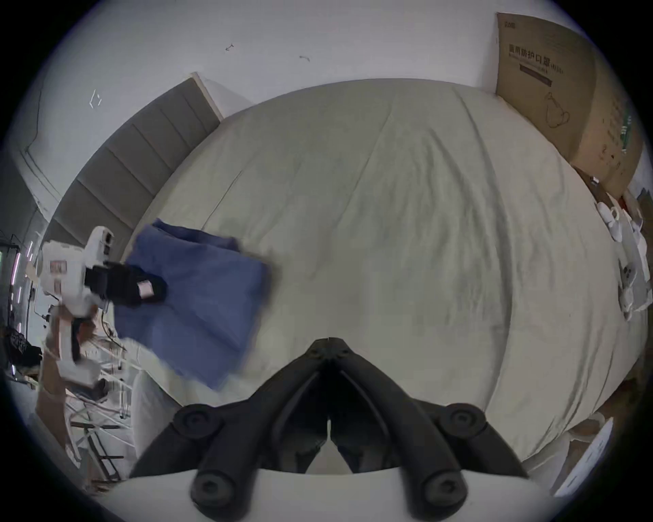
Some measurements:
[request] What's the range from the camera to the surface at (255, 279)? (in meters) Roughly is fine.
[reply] approximately 0.21 m
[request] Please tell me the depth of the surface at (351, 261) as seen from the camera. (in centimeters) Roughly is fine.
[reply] approximately 21 cm
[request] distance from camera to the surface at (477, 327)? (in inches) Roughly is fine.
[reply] approximately 6 in
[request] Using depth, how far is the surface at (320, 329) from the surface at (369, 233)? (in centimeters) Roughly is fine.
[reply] approximately 12 cm
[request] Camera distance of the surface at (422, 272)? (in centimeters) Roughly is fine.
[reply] approximately 18 cm
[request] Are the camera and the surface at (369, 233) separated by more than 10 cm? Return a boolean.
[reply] true
